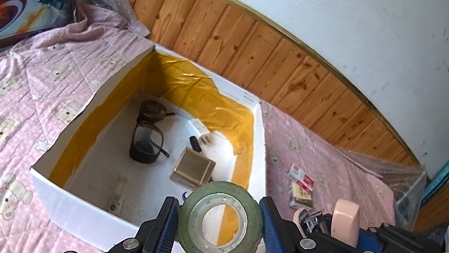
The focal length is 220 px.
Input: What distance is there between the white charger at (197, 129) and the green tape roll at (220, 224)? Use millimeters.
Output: 183 millimeters
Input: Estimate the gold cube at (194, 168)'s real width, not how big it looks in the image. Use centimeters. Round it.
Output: 5 centimeters
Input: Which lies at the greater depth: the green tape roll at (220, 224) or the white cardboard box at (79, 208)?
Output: The green tape roll
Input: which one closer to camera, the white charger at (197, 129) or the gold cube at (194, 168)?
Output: The gold cube
